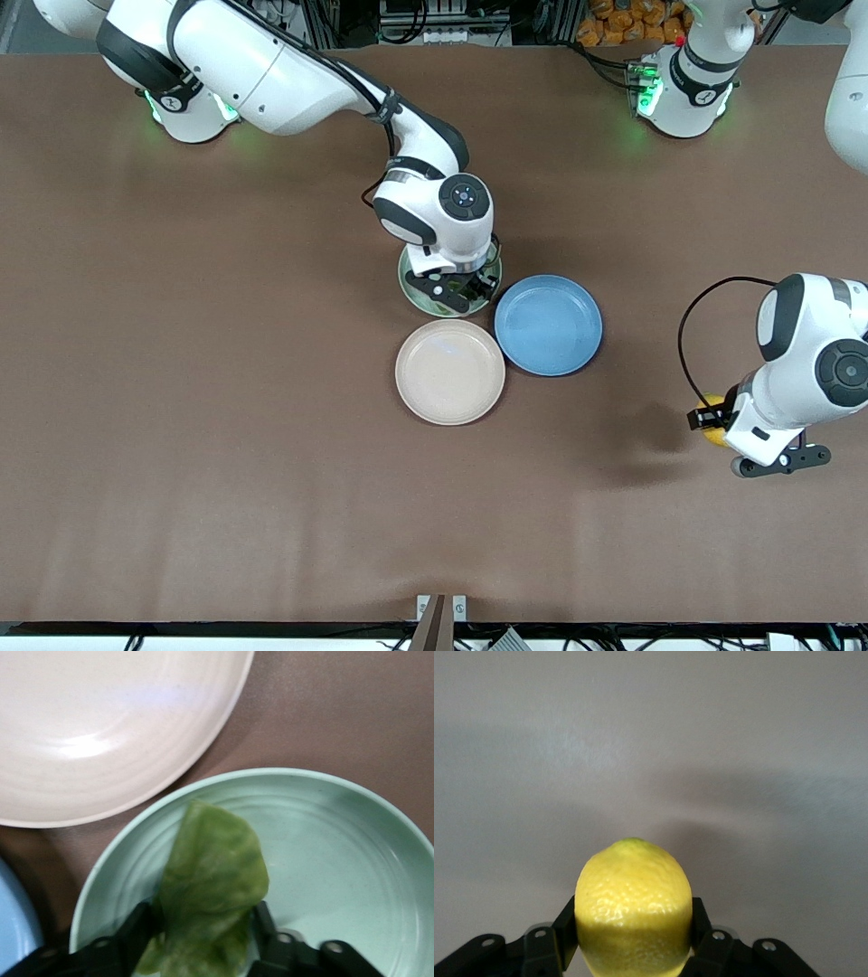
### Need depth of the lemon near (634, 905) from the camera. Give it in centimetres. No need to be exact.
~12 centimetres

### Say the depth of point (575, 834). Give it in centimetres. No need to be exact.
~25 centimetres

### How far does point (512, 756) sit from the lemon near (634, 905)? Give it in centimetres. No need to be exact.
~20 centimetres

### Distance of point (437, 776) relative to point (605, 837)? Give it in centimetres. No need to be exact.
~17 centimetres

